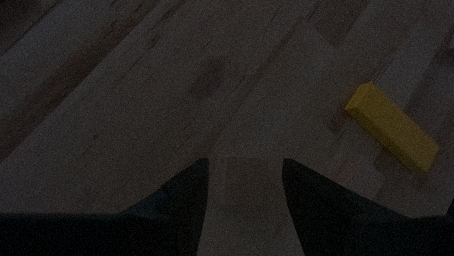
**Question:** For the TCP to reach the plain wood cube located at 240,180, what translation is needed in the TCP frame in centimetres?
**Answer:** left by 0.2; down by 2.5; forward by 3.0

